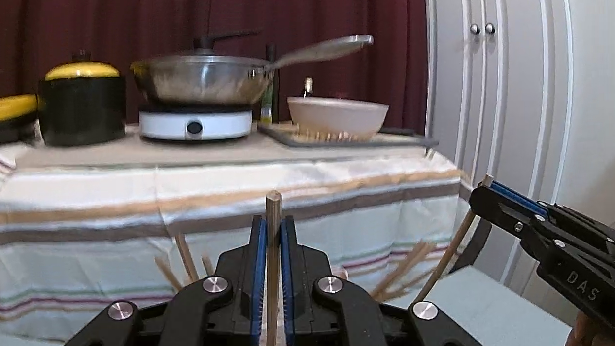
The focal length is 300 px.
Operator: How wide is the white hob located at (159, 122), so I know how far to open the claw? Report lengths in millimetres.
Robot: Something like 61 millimetres.
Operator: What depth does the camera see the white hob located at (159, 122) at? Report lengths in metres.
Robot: 0.547 metres or so.
